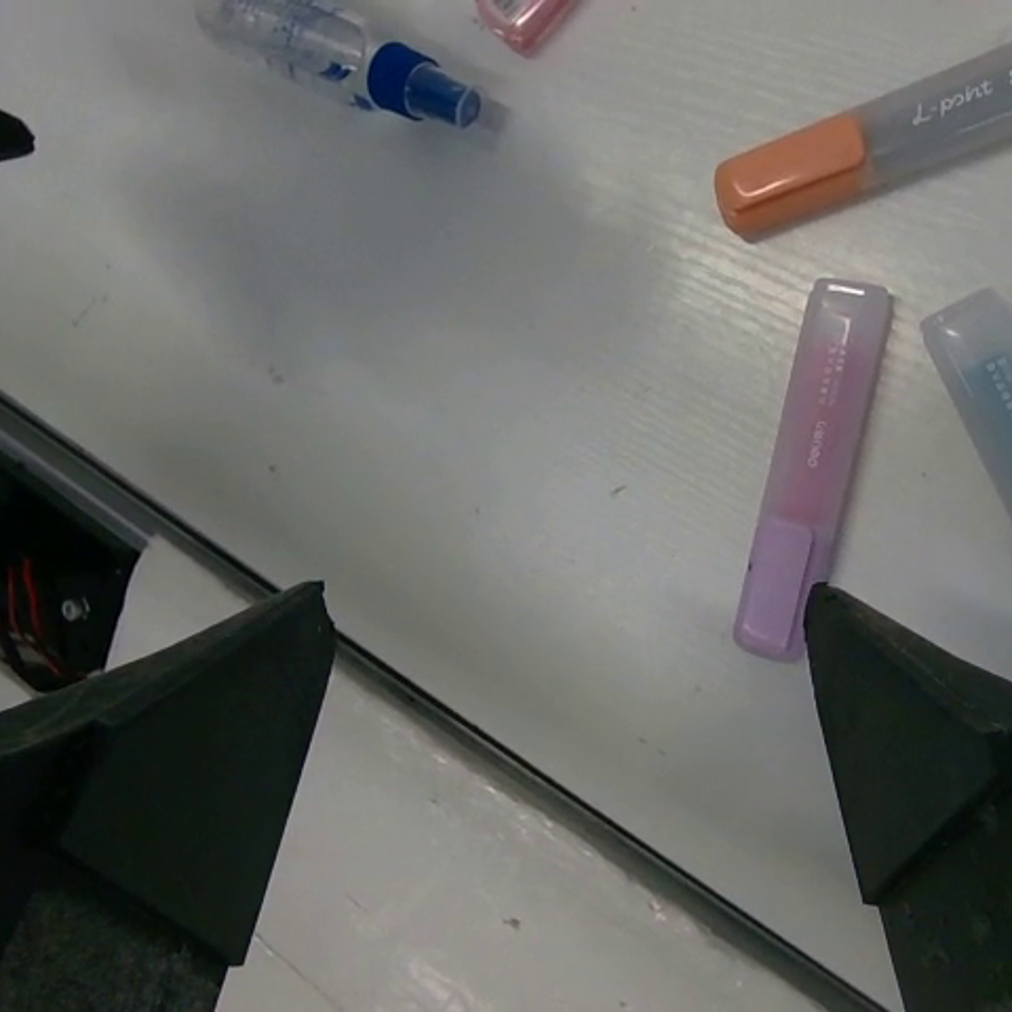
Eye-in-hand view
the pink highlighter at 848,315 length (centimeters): 11.5
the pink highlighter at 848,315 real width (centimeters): 2.4
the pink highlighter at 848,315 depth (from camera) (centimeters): 24.3
